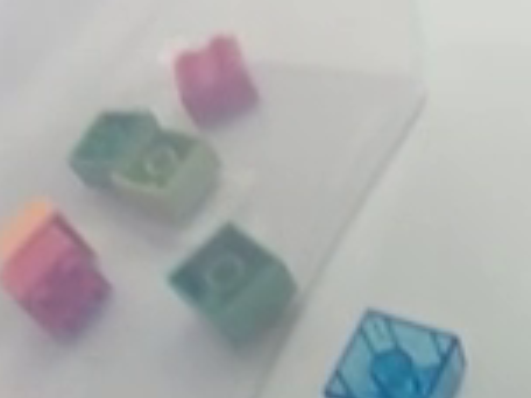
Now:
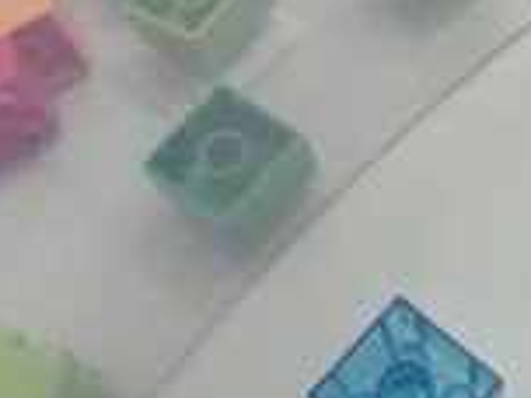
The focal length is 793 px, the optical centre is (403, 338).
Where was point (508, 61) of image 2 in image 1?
[405, 163]
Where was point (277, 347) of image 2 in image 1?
[301, 394]
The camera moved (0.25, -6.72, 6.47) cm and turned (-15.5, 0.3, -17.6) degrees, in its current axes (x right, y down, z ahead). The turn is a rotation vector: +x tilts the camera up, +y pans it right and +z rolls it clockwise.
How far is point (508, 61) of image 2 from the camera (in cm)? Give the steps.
Same point in image 1: (405, 163)
Lens distortion: too large to triangulate
Depth by eye ≈ 22.4 cm
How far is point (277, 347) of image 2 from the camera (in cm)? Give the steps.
Same point in image 1: (301, 394)
Lens distortion: small
With the camera's turn undone = (301, 394) rotated by (15.5, -0.3, 17.6) degrees = (315, 145)
Disparity in y = 145 − 347 = -202 px
Pixels from centre = 145 − 338 = -193 px
Depth = (focal length × move down − pixels from centre × move ahead) / disparity = (793 × (-6.72) − (-193) × 6.47) / (-202) = (-5328.96 − (-1248.71)) / (-202) = -4080.25 / (-202) = 20.2 cm
